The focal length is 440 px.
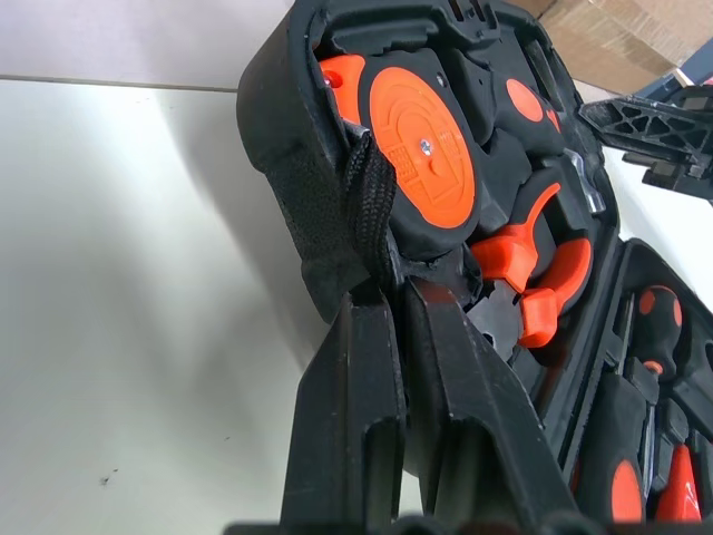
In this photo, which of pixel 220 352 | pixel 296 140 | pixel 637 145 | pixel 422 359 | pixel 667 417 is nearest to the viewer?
pixel 422 359

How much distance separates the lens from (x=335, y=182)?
9.1 cm

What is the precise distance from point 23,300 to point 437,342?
9.2 centimetres

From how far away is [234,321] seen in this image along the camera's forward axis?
0.123 meters

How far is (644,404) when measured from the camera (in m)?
0.169

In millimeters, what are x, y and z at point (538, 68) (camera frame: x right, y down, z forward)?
(90, -99, 214)

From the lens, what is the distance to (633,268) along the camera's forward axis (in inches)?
8.72

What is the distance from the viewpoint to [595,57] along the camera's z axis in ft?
1.538

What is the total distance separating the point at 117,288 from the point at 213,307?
0.024 m

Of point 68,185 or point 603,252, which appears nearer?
point 68,185

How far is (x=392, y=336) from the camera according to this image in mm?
71

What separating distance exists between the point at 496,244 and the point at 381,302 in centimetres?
8.3

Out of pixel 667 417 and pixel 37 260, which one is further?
pixel 667 417

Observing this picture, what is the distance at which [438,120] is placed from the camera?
130 mm

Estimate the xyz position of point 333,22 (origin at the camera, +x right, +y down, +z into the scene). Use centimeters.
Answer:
(-0.6, -6.4, 11.2)

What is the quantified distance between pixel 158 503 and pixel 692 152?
11.74 inches

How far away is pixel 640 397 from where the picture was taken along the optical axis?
16.8 cm

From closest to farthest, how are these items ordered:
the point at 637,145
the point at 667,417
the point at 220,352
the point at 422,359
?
1. the point at 422,359
2. the point at 220,352
3. the point at 667,417
4. the point at 637,145

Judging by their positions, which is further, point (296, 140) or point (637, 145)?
point (637, 145)

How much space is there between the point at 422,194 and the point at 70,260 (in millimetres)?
89

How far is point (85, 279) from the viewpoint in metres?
0.107

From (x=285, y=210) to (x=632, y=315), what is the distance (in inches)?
7.23

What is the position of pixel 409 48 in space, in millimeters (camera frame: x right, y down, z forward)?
(18, -72, 143)
